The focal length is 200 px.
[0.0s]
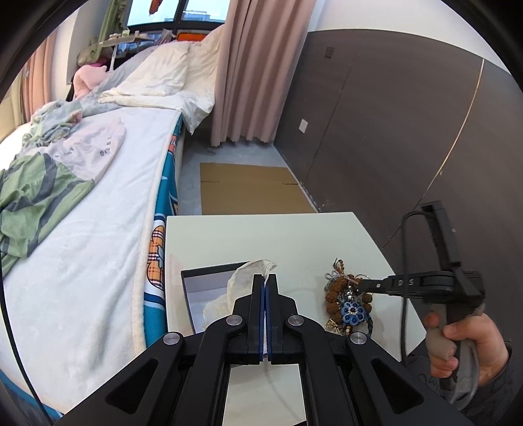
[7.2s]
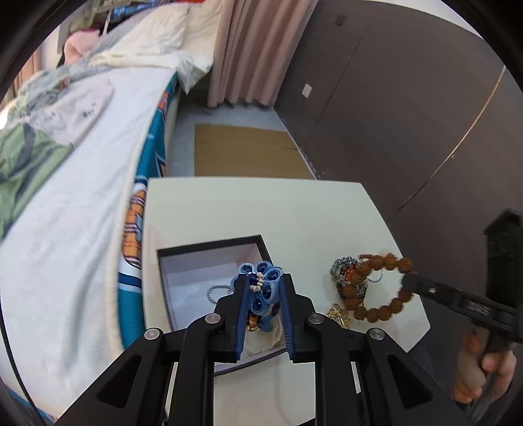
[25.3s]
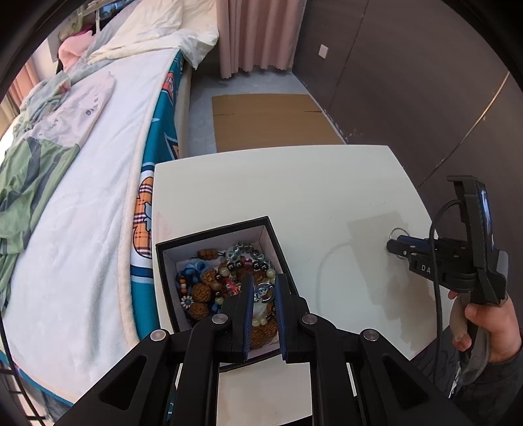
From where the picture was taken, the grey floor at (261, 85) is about 47.0 in away.
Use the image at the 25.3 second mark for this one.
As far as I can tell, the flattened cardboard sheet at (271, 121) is 39.6 in from the camera.
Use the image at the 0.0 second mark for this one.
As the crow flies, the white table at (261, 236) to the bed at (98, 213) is 12.9 in.
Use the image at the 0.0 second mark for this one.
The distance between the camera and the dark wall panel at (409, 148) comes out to 23.9 in.
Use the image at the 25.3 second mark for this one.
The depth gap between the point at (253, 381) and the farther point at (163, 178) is 3.5 in.
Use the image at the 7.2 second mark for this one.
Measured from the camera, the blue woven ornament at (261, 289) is 4.9 in away.
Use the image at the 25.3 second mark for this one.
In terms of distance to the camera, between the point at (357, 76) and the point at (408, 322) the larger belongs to the point at (357, 76).
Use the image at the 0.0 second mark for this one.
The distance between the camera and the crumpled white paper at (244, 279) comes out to 5.5 in.
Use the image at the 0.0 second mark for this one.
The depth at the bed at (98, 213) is 11.6 in.
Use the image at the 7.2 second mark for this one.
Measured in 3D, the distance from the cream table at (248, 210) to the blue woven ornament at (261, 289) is 7.2 in.
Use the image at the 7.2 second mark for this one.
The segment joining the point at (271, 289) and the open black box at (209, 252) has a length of 3.7 in.
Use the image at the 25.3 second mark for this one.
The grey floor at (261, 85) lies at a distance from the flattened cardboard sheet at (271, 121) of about 18.7 in.
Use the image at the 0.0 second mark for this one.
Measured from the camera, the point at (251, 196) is 47.0 in away.
